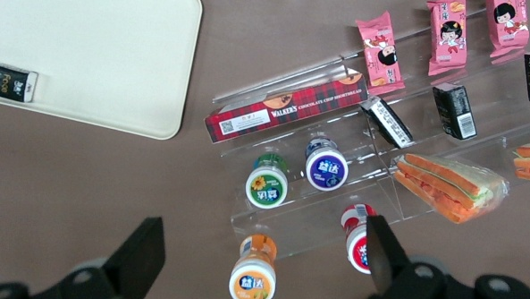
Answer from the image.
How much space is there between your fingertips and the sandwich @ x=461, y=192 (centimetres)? 30
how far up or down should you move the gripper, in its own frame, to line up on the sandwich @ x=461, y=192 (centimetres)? down 7
